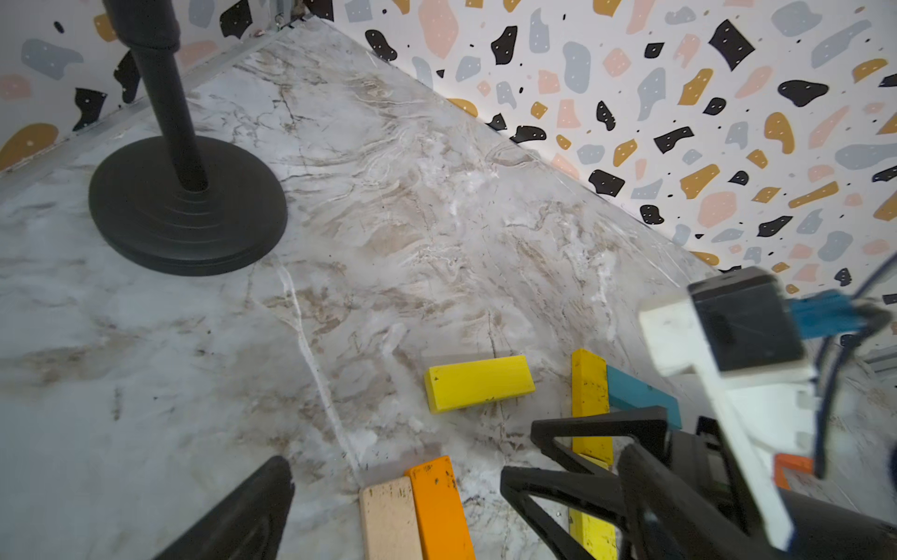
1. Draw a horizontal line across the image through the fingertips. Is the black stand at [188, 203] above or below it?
Above.
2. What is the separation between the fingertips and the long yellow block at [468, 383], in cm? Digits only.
14.6
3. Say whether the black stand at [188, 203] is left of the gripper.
Yes.
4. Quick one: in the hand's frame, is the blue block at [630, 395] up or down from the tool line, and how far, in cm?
down 13.0
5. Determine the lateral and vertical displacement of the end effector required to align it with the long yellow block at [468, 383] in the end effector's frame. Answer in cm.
right 1.9, down 7.9
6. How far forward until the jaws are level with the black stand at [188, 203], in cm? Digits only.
15.5
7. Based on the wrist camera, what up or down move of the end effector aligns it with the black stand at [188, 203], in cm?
up 4.1
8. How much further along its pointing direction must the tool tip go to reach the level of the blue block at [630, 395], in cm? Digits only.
16.2
